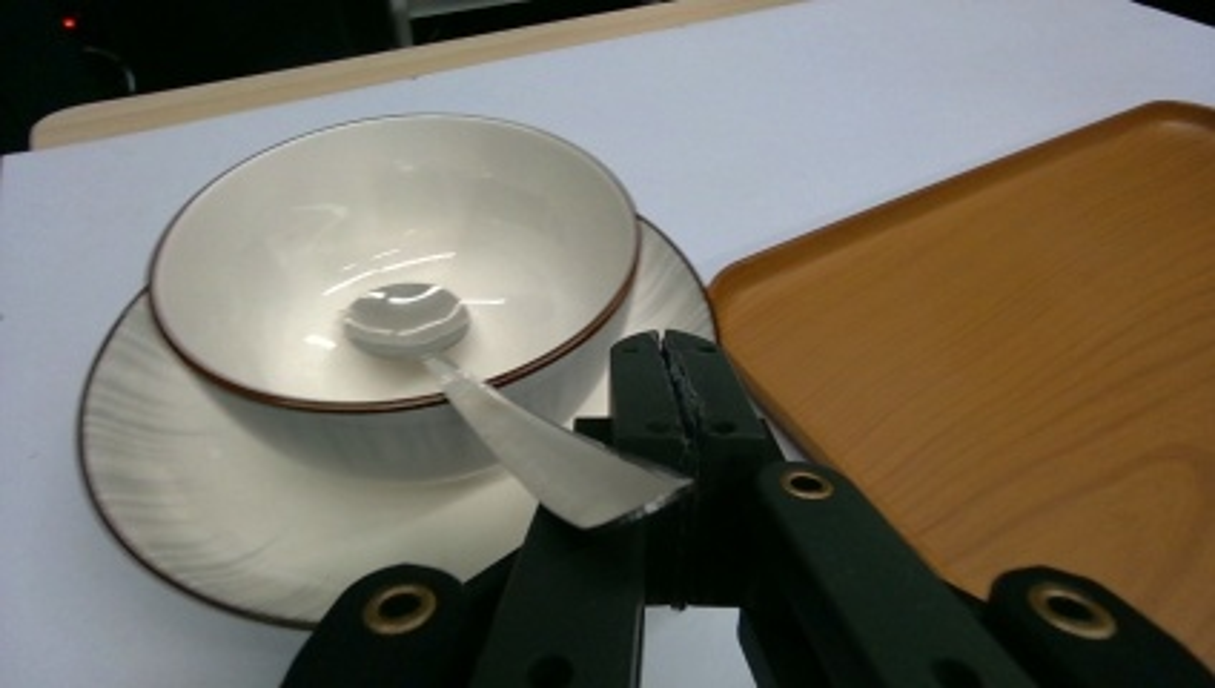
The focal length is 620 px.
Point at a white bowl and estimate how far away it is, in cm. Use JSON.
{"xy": [454, 202], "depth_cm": 20.0}
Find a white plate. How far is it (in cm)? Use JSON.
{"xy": [259, 526], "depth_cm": 16.7}
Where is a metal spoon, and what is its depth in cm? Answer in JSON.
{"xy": [591, 485], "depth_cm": 7.2}
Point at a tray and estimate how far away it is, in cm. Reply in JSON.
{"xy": [967, 336], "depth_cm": 24.1}
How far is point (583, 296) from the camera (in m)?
0.179
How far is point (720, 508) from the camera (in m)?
0.079
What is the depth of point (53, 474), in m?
0.189
